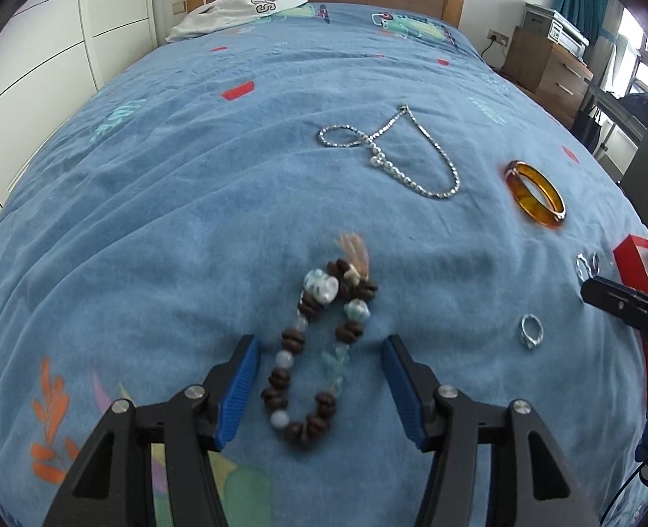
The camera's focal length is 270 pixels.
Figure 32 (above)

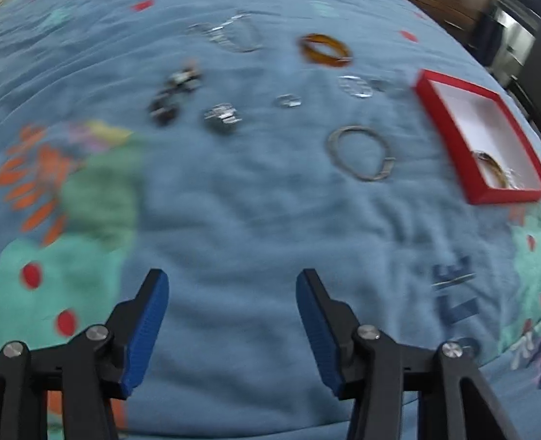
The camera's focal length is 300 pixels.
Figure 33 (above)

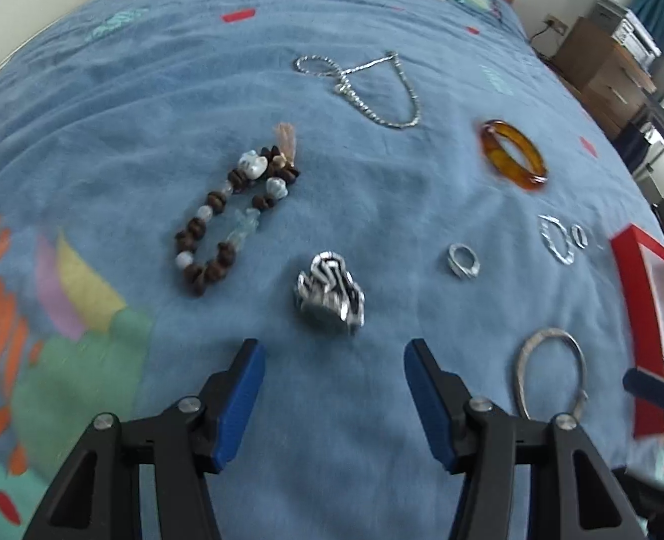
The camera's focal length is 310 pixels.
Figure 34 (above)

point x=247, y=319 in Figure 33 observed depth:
8.0 inches.
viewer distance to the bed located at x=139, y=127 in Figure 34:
5.8 inches.
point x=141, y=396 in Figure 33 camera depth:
6.5 inches.
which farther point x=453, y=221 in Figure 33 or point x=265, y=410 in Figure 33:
Point x=453, y=221 in Figure 33.
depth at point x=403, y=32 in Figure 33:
20.5 inches.
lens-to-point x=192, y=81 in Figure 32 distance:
10.9 inches.
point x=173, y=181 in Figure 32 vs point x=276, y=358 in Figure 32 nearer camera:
Point x=276, y=358 in Figure 32.
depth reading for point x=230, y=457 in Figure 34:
2.7 inches.
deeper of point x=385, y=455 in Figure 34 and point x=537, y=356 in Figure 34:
Point x=537, y=356 in Figure 34.
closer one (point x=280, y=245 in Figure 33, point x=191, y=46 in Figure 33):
Point x=280, y=245 in Figure 33.
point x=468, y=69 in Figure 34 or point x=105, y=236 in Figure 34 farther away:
Point x=468, y=69 in Figure 34.
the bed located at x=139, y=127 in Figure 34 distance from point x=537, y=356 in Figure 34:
10.8 inches.
